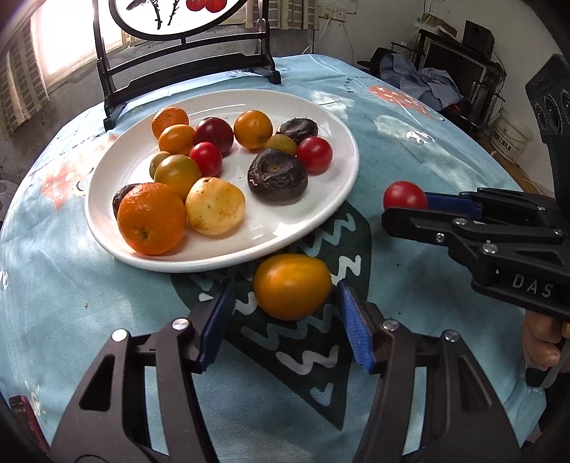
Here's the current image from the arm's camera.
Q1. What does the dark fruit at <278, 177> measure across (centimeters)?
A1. 4.4

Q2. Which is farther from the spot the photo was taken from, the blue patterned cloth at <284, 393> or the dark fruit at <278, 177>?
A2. dark fruit

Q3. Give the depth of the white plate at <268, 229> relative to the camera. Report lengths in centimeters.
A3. 14.9

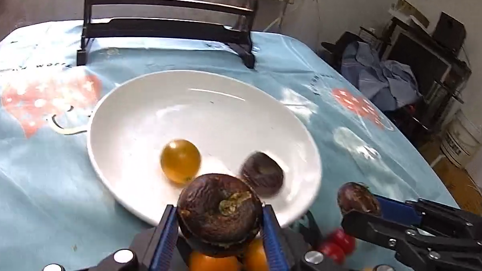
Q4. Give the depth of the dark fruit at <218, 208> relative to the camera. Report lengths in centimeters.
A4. 11.0

